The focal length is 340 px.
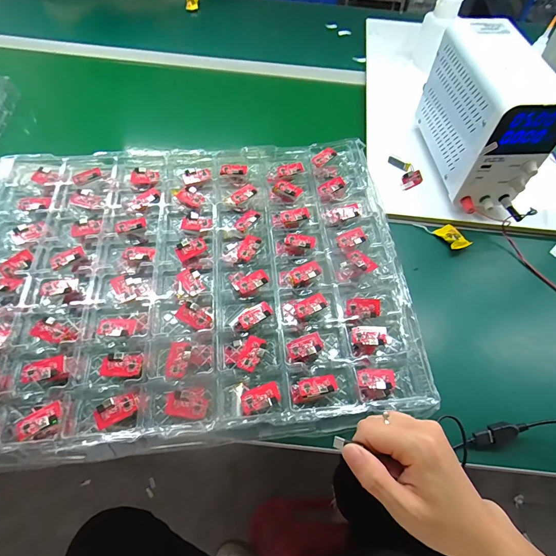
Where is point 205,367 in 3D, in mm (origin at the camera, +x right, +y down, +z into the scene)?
(-74, 92, 350)

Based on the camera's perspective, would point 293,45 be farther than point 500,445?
Yes

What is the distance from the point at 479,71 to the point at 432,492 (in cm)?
44.4

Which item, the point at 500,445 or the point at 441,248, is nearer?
the point at 500,445

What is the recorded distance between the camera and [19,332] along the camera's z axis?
0.361m

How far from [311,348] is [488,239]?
297 millimetres

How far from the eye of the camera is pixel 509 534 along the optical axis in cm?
21.3

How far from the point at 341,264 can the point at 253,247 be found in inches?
4.30

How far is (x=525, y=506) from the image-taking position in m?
0.884

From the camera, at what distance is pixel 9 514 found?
89.5 centimetres

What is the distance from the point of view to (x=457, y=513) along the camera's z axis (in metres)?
0.198

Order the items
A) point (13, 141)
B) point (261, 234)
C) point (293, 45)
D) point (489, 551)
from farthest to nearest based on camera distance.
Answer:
point (293, 45)
point (13, 141)
point (261, 234)
point (489, 551)

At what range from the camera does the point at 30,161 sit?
1.576ft

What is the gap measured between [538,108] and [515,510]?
104.2 centimetres

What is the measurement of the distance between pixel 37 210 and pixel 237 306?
0.279m

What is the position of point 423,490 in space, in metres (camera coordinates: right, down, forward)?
(0.089, 0.130, 0.199)

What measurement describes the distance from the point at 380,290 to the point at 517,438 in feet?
0.643

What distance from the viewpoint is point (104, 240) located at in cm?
42.2

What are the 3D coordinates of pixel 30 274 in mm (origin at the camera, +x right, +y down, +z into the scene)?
(-269, -2, 389)

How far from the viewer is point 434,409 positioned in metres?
0.317

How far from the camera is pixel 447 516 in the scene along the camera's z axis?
0.196 meters

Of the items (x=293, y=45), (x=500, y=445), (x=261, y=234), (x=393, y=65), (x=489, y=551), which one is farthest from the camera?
(x=293, y=45)

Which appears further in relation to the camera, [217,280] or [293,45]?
[293,45]
